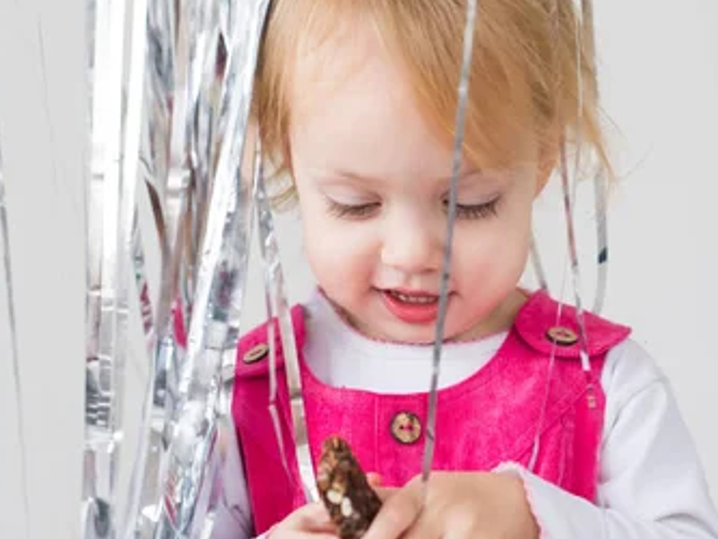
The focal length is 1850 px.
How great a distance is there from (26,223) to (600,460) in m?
0.45

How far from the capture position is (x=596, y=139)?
0.90 meters

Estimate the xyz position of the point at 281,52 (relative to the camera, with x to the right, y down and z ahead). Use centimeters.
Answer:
(-4, -10, 86)

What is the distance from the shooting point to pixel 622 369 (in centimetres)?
90

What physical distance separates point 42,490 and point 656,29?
0.52 m

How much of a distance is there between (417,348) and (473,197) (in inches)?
4.4

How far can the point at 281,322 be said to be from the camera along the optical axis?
2.60ft

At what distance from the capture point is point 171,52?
795 mm

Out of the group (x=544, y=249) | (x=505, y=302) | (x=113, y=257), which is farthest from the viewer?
(x=544, y=249)

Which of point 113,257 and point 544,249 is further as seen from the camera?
point 544,249

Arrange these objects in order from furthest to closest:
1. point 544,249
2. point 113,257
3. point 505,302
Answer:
point 544,249 → point 505,302 → point 113,257

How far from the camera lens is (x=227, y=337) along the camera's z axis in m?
0.79

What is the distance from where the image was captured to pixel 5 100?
48.1 inches

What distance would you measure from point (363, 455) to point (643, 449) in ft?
0.45

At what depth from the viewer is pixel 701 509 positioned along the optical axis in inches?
33.8

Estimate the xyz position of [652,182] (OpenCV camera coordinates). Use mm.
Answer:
(199, -59, 1250)

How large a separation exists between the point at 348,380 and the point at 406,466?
2.1 inches

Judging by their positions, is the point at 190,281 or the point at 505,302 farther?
the point at 505,302

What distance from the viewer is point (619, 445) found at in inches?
34.8

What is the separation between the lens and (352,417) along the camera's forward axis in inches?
35.7

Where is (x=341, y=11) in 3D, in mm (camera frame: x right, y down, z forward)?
(-8, -117, 842)

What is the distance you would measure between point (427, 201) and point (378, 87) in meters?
0.06

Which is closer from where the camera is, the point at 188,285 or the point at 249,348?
the point at 188,285
